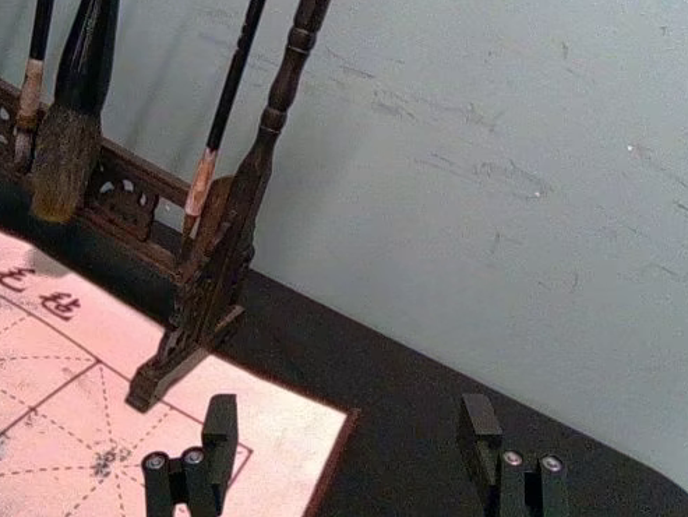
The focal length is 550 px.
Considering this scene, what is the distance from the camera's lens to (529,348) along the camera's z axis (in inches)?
16.23

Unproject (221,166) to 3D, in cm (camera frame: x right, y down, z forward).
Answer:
(-9.7, -7.2, 42.9)

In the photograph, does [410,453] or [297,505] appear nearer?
[297,505]

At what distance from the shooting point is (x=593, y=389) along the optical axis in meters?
0.410

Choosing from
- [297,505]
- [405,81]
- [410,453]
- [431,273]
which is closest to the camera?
[297,505]

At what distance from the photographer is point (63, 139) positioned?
27.7cm

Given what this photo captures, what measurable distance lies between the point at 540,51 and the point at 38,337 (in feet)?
1.133

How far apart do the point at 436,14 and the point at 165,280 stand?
0.257 metres

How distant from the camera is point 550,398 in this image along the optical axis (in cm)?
42.1

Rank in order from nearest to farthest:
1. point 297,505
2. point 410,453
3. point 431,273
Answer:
point 297,505, point 410,453, point 431,273

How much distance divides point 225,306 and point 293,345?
0.070 meters

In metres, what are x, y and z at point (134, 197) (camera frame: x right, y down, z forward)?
(-0.120, -0.035, 0.309)

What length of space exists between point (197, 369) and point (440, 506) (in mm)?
159

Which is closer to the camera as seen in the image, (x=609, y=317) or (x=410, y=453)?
(x=410, y=453)

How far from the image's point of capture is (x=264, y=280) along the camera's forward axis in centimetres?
43.9

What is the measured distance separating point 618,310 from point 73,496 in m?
0.349

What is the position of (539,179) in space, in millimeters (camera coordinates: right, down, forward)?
(131, -53, 371)

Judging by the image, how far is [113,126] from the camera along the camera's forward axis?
0.439m

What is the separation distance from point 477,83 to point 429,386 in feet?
0.695

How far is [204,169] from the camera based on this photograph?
27.3cm

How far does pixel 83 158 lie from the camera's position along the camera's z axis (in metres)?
0.287

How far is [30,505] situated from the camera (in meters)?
0.227

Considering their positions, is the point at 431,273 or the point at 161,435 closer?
the point at 161,435
